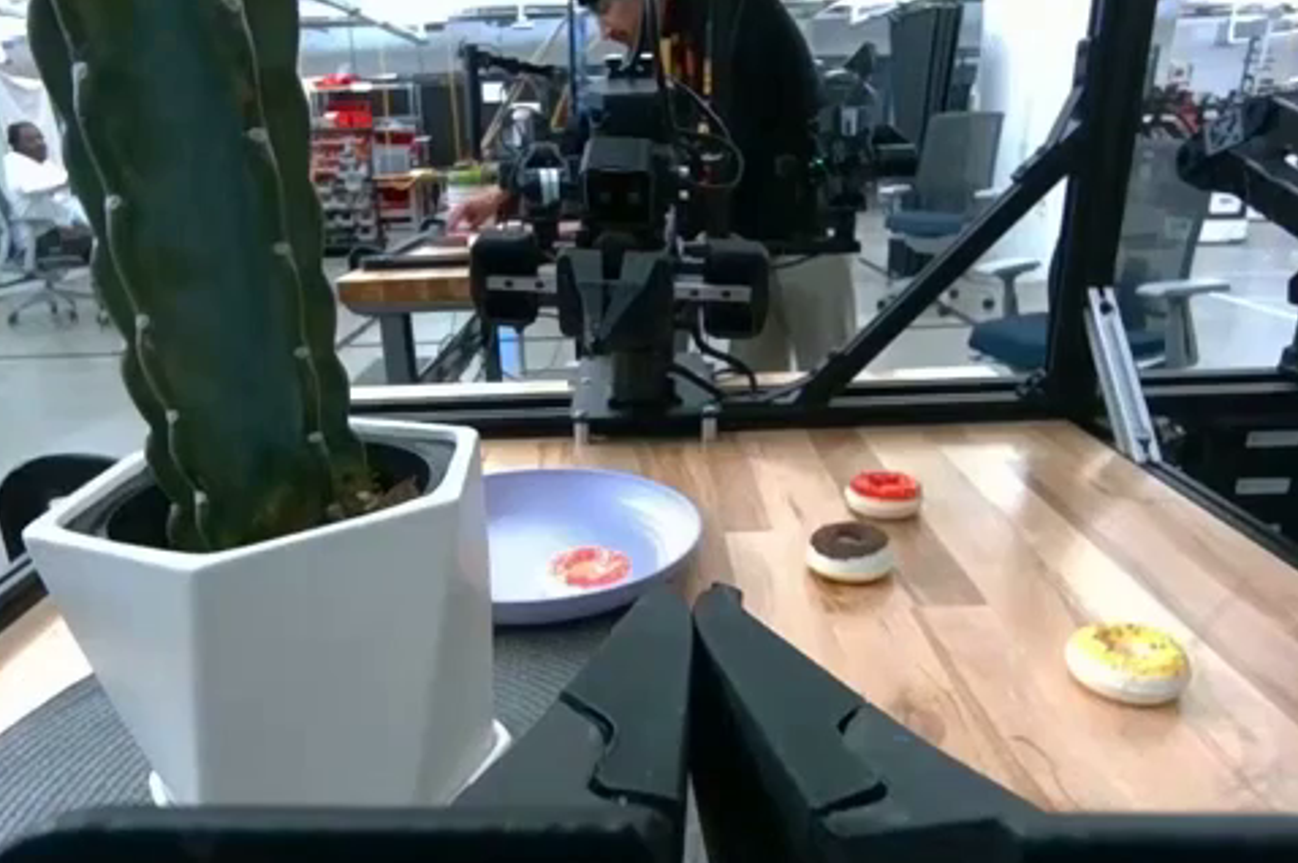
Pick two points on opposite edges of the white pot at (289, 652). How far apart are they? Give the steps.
Actual size ≈ 12.5 cm
Opposite edges: (77, 639), (486, 604)
Size in pixels = √((486 - 77)² + (639 - 604)²) = 410 px
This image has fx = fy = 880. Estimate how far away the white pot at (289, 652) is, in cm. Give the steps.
Distance from the camera = focal length · actual size / size in pixels = 880 · 12.5 / 410 = 26.8 cm
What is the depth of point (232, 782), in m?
0.26
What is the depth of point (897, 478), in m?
0.59
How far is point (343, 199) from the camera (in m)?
3.58
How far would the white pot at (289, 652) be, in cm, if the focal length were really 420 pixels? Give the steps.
Distance from the camera = focal length · actual size / size in pixels = 420 · 12.5 / 410 = 12.8 cm
